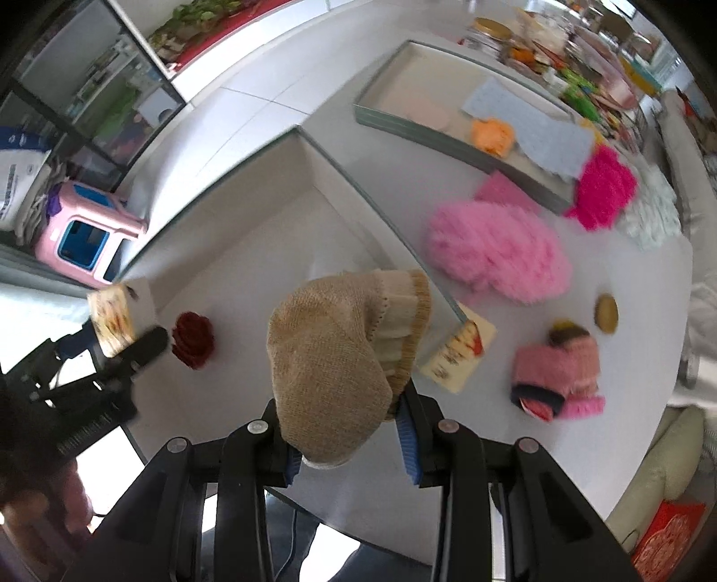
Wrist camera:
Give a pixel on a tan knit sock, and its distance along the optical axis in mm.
(332,362), 79 mm

